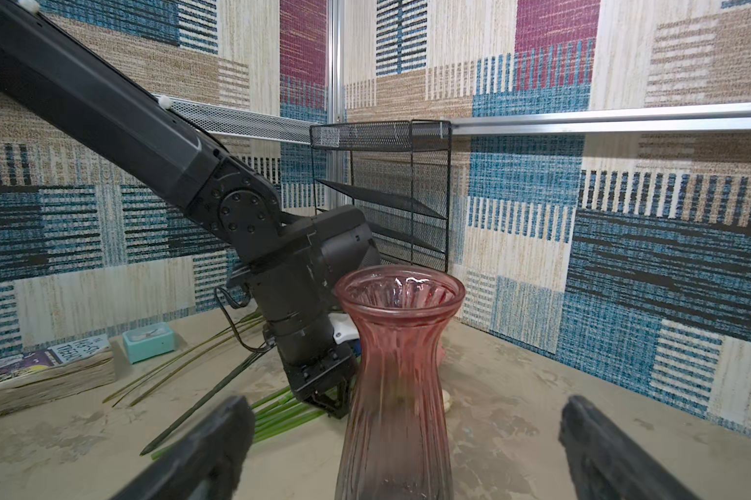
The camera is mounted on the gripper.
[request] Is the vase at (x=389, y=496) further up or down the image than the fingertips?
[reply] down
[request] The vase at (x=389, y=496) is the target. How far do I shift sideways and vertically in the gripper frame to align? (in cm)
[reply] left by 1.0; down by 19.3
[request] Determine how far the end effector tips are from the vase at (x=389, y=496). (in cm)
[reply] 20.8
